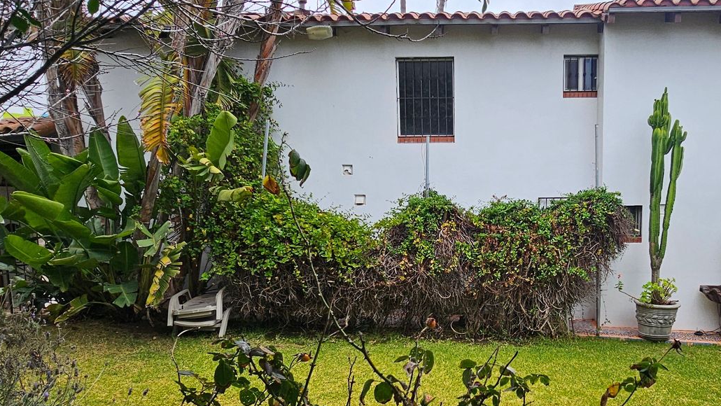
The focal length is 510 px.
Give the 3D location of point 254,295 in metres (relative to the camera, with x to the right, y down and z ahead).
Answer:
(-1.45, 1.41, 8.08)

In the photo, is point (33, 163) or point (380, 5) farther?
point (33, 163)

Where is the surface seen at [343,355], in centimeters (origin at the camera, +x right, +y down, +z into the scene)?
(-17, 206, 696)

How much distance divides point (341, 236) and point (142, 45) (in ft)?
17.5

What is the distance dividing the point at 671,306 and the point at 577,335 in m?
1.45

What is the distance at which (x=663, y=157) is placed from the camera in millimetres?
7166

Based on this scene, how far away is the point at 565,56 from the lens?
28.1 ft

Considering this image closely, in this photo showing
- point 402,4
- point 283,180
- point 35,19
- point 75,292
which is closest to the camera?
point 283,180

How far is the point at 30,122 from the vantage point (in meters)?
9.47

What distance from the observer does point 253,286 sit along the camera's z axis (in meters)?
8.07

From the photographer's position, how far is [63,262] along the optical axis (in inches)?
273

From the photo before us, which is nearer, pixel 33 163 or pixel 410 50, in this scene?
pixel 33 163

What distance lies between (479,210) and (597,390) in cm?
373

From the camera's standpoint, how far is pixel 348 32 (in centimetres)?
950

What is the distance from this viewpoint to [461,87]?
29.8 ft

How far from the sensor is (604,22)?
25.8 ft

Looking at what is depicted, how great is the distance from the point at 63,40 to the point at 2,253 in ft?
22.7

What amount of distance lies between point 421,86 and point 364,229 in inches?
124

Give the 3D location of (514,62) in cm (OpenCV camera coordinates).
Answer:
(271, -241, 881)

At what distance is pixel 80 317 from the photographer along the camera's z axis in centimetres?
876

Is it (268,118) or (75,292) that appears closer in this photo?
(75,292)

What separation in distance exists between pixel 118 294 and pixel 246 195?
6.62m

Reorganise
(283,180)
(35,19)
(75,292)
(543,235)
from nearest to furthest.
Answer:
(283,180) < (35,19) < (543,235) < (75,292)
